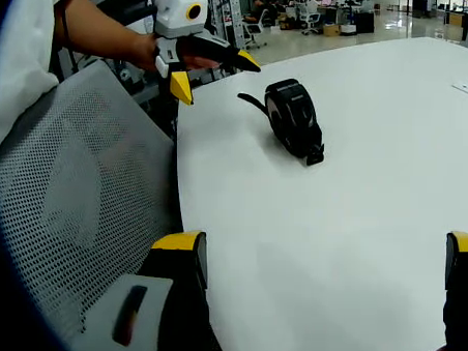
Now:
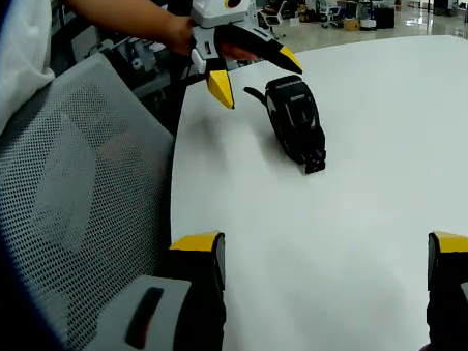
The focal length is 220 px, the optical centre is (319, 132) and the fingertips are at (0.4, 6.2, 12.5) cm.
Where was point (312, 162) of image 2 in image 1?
[312, 155]
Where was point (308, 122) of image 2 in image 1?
[307, 120]
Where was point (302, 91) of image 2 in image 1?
[301, 92]
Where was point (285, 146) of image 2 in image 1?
[286, 142]
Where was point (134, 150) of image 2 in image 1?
[138, 153]
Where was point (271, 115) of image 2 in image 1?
[271, 115]
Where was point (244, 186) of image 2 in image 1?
[250, 181]
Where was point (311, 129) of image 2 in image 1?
[309, 127]
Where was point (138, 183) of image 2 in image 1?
[145, 185]
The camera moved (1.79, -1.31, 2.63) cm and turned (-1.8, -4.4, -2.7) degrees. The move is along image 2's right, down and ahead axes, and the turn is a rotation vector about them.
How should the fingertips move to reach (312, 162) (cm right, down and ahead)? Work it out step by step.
In image 1: (312, 155)
Lens distortion: small
Corrected for the turn = (312, 155) rotated by (1.8, 4.4, 2.7) degrees = (328, 148)
Parallax in x = 328 − 312 = 16 px
Pixels from centre = 328 − 319 = 9 px
Depth = (focal length × move right − pixels from centre × move ahead) ÷ parallax = (220 × 1.79 − 9 × 2.63) ÷ 16 = (393.8 − 23.67) ÷ 16 = 370.13 ÷ 16 = 23.1 cm
Right of the camera ≈ -0.8 cm
Down from the camera ≈ 3.3 cm
Offset = (right, down, depth) − fingertips = (-0.8, 3.3, 23.1) − (0.4, 6.2, 12.5) = (-1.2, -2.9, 10.6) cm
Would closing now pinch that exact spot? no
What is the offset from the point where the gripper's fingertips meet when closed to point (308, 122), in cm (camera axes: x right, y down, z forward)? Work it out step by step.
In image 1: (307, 120)
Lens distortion: small
Corrected for the turn = (307, 120) rotated by (1.8, 4.4, 2.7) degrees = (325, 113)
Parallax in x = 325 − 308 = 17 px
Pixels from centre = 325 − 319 = 6 px
Depth = (focal length × move right − pixels from centre × move ahead) ÷ parallax = (220 × 1.79 − 6 × 2.63) ÷ 17 = (393.8 − 15.78) ÷ 17 = 378.02 ÷ 17 = 22.2 cm
Right of the camera = (x − centre x) × depth ÷ focal length = (308 − 319) × 22.2 ÷ 220 = -1.1 cm
Down from the camera = (y − centre y) × depth ÷ focal length = (122 − 132) × 22.2 ÷ 220 = -1.0 cm
Offset = (right, down, depth) − fingertips = (-1.1, -1.0, 22.2) − (0.4, 6.2, 12.5) = (-1.5, -7.2, 9.7) cm
Would closing now pinch that exact spot? no
